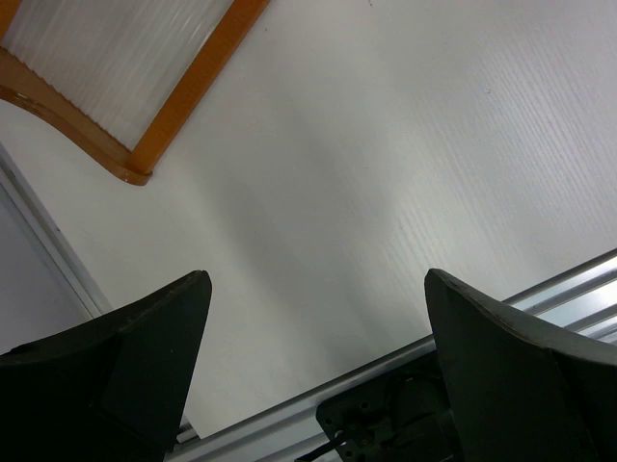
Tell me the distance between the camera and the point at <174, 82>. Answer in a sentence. The depth of the point at <174, 82> is 12.6 inches.
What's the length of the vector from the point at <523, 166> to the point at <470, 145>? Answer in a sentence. The point at <470, 145> lies at a distance from the point at <523, 166> of about 1.8 inches.
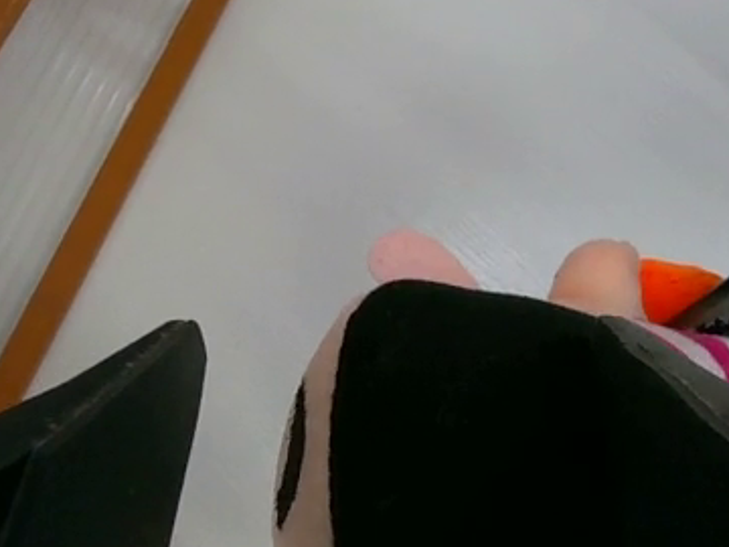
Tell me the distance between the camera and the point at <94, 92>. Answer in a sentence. The depth of the point at <94, 92> is 19.2 inches.
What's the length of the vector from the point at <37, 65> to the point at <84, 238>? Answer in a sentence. The point at <84, 238> lies at a distance from the point at <37, 65> of about 4.7 inches.
